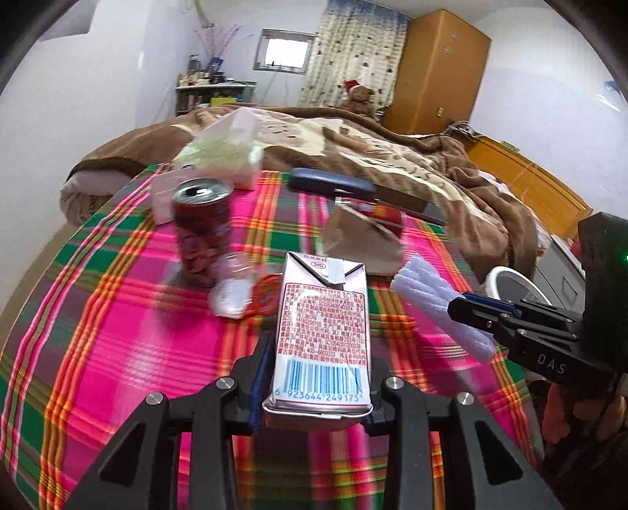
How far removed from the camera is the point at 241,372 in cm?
8.2

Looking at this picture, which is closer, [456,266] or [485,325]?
[485,325]

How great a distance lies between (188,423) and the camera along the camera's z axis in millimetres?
61

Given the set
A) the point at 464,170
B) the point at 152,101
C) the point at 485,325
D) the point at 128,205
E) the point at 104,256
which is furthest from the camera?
the point at 152,101

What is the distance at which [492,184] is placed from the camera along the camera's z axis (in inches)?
33.91

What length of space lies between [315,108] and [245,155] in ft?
4.366

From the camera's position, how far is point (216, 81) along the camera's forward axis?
1.628m

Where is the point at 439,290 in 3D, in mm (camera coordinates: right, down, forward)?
(105, 12, 179)

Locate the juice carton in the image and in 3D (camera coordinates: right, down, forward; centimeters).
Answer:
(323, 337), at (0.4, 2.2, 8.5)

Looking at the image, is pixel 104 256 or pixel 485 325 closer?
pixel 485 325

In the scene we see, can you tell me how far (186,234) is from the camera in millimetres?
164

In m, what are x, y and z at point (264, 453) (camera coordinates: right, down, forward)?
(-0.030, 0.110, 0.118)

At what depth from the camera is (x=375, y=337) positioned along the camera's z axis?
0.202 m

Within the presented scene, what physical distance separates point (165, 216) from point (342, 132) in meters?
1.265

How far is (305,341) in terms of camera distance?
0.273ft

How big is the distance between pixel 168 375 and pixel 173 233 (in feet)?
0.561

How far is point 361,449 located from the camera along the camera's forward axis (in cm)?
12.9
